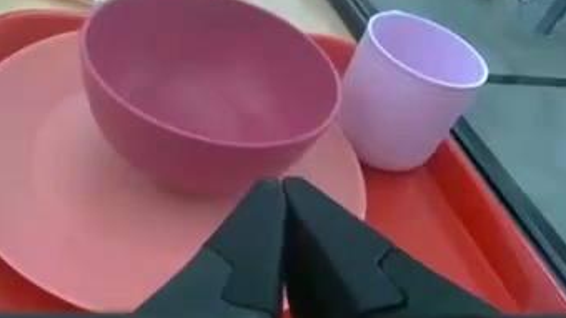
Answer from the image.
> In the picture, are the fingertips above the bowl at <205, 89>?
No.
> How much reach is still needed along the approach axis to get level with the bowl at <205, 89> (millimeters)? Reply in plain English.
The axial distance from the jaws to the bowl at <205, 89> is 269 millimeters.
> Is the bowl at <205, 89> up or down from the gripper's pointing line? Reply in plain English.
For pointing at the bowl at <205, 89>, the required vertical shift in gripper coordinates is down.
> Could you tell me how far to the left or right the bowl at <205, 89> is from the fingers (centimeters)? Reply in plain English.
To be in line with the bowl at <205, 89>, the fingertips should slide 3.3 centimeters to the left.
